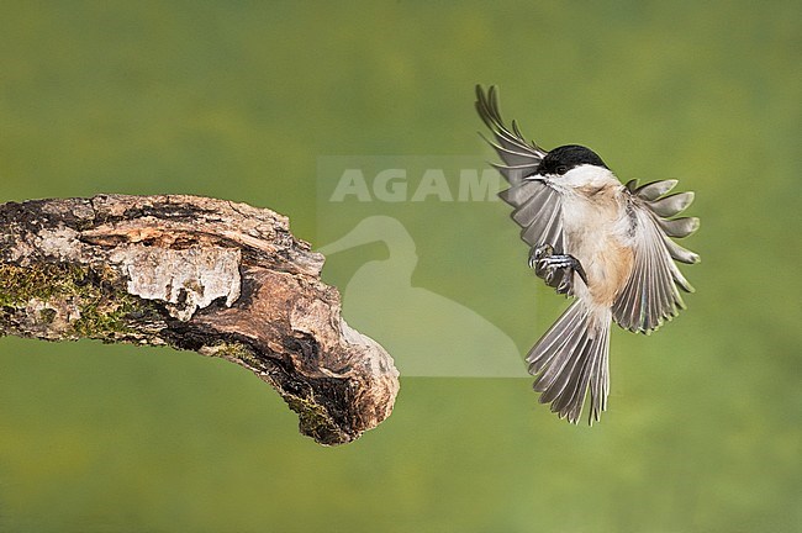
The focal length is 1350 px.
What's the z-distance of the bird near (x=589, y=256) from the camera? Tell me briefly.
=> In camera coordinates, the bird near (x=589, y=256) has a depth of 54.6 centimetres.
